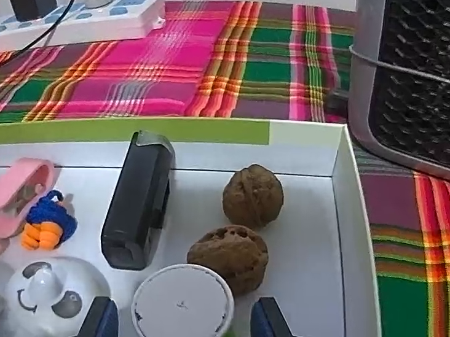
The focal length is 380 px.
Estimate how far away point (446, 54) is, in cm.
13.0
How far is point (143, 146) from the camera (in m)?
0.181
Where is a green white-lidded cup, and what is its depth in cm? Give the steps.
Location: (187, 326)
Edge pixels: (133, 322), (232, 321)
Apparent size = √((232 - 133)² + (322 - 321)²) = 99 px
Physical size ≈ 3.1 cm
Distance from the camera = focal length × physical size / apparent size = 380 × 3.1 / 99 = 11.9 cm
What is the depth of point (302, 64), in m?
0.279
